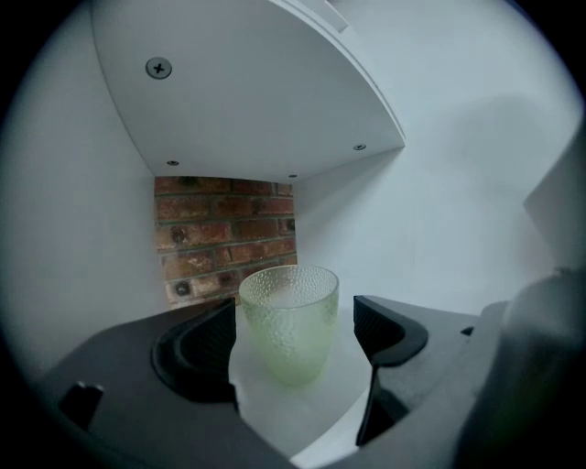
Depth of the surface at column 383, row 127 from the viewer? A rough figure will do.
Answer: 10 cm
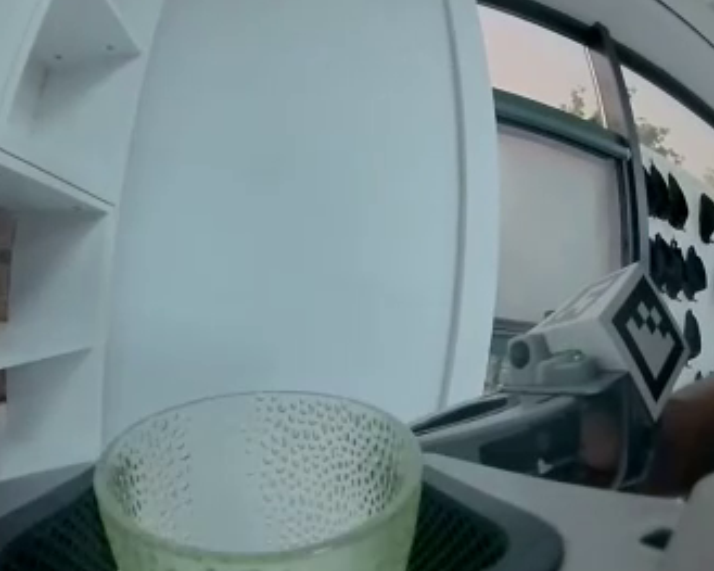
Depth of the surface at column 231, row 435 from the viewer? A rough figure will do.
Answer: 8 cm
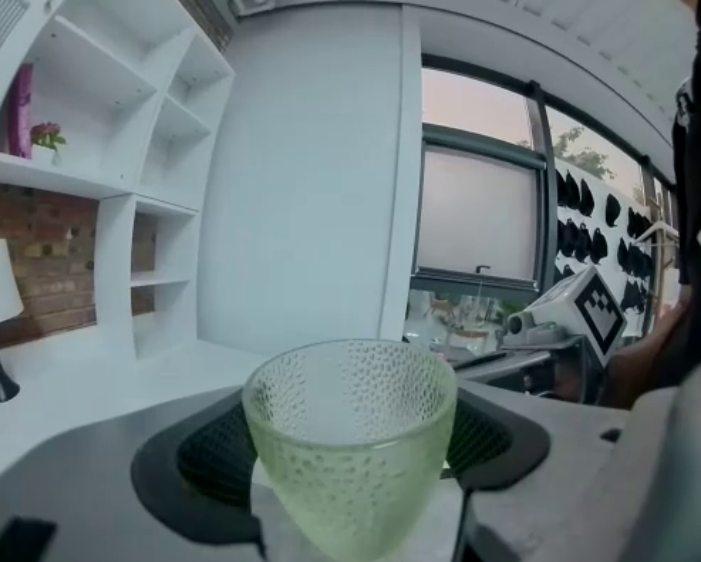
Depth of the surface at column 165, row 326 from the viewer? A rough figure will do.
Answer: 72 cm
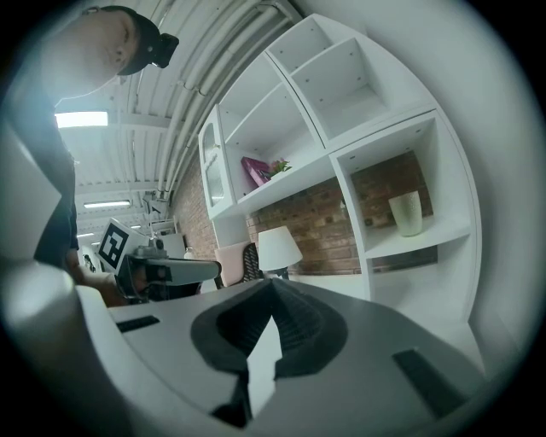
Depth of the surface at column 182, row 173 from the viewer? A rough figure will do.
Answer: 210 cm
